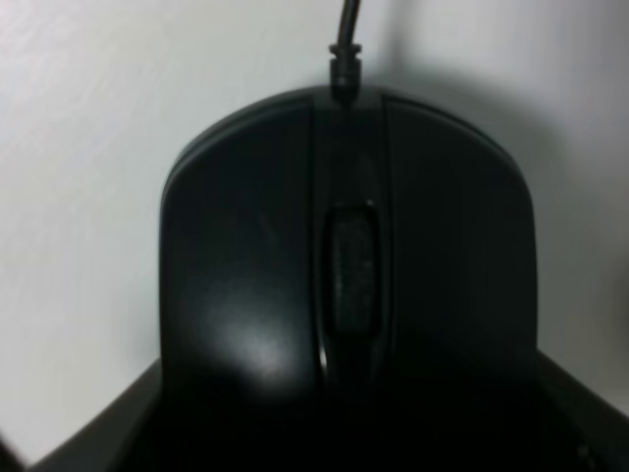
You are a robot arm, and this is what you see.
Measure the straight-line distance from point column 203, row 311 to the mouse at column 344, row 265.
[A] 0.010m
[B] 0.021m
B
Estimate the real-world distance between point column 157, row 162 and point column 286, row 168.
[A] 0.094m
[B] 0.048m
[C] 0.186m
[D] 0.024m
B
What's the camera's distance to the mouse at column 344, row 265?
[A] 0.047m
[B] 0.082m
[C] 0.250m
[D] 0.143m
B
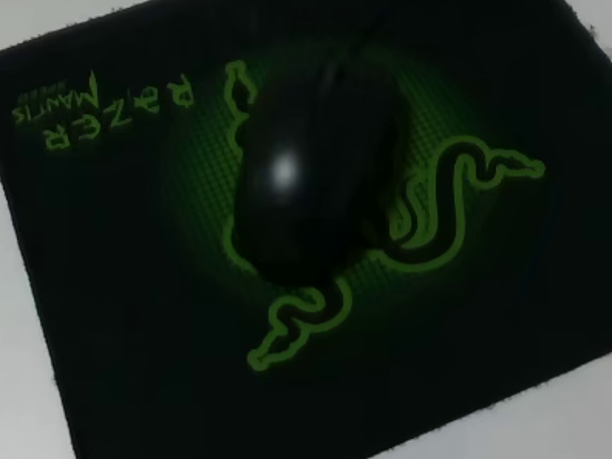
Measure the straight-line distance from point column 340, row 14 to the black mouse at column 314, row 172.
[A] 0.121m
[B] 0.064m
A
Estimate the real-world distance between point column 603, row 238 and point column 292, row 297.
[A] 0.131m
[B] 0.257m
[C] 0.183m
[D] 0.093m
A
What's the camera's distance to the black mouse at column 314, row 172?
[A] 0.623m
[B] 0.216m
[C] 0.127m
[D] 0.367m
D
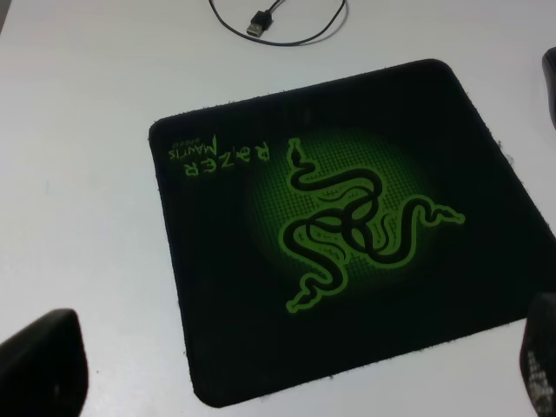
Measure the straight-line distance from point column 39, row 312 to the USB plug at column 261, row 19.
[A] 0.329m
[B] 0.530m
A
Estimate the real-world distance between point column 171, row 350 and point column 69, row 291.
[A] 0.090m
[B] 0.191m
A
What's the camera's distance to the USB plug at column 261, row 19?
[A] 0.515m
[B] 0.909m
A
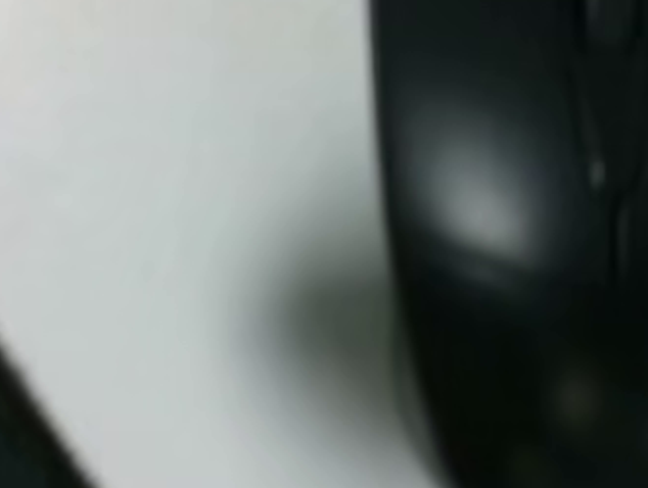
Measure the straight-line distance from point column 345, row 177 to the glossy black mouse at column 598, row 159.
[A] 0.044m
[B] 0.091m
A
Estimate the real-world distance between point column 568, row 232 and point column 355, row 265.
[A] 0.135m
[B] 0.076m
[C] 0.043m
C
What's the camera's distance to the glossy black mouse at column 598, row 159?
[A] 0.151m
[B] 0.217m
A
